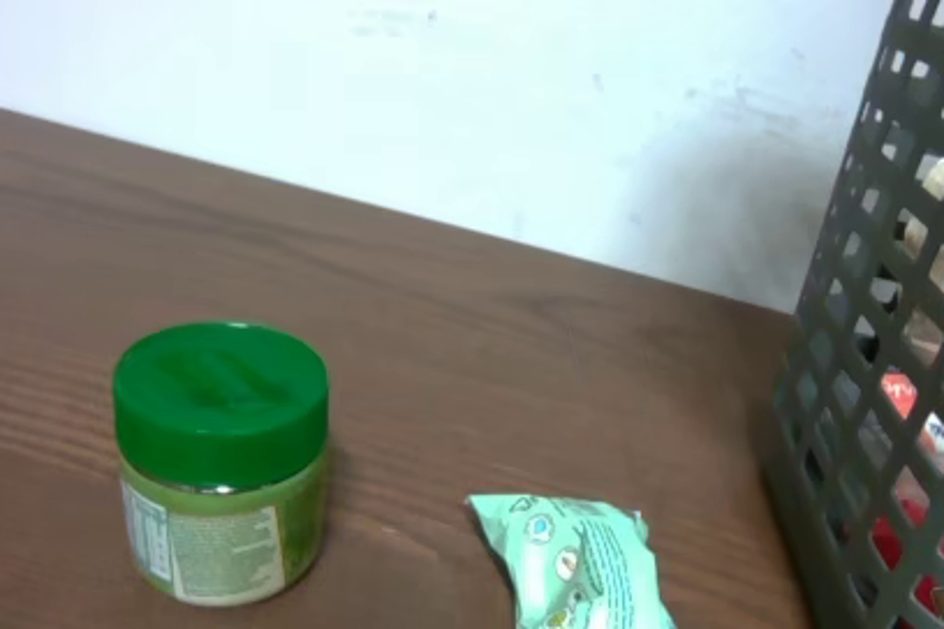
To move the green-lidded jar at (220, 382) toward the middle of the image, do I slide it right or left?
Right.
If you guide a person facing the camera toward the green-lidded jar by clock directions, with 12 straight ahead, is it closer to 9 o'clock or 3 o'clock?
3 o'clock.
